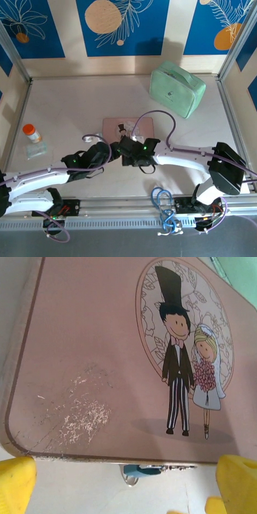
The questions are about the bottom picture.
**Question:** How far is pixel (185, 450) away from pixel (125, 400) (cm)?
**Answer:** 5.8 centimeters or so.

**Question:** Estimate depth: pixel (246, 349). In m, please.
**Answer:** It's roughly 0.224 meters from the lens.

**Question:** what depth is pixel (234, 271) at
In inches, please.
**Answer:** 14.9 inches or so.

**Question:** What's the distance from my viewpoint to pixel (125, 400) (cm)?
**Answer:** About 12.4 centimeters.

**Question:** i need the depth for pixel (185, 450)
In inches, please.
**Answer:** That's 5.8 inches.

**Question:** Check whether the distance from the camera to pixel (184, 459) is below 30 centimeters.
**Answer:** yes

